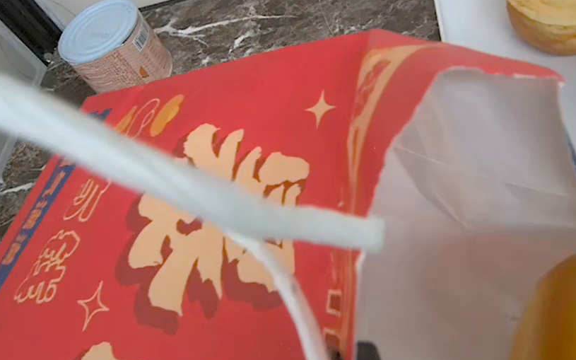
Q1. Find the depth of point (12,276). In cm, please.
A1. The depth of point (12,276) is 19.4 centimetres.

Q2. Find the depth of point (395,83). In cm, please.
A2. The depth of point (395,83) is 10.2 centimetres.

Q3. Find the depth of point (73,3). In cm, please.
A3. The depth of point (73,3) is 57.5 centimetres.

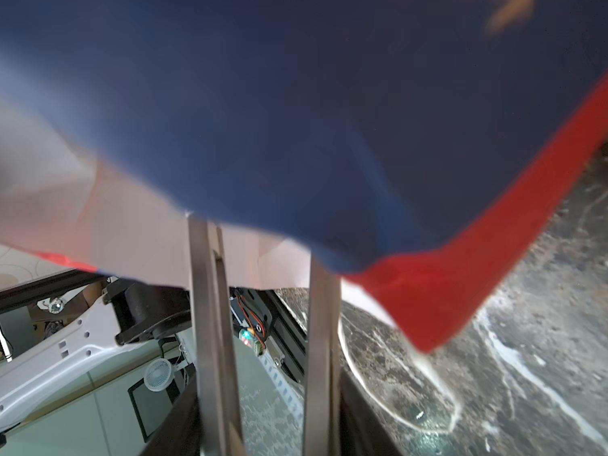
Q4. Find the depth of point (428,389). In cm, please.
A4. The depth of point (428,389) is 21.1 centimetres.

Q5. Find the depth of point (547,274). In cm, please.
A5. The depth of point (547,274) is 14.8 centimetres.

Q6. Find the depth of point (170,401). In cm, please.
A6. The depth of point (170,401) is 213.1 centimetres.

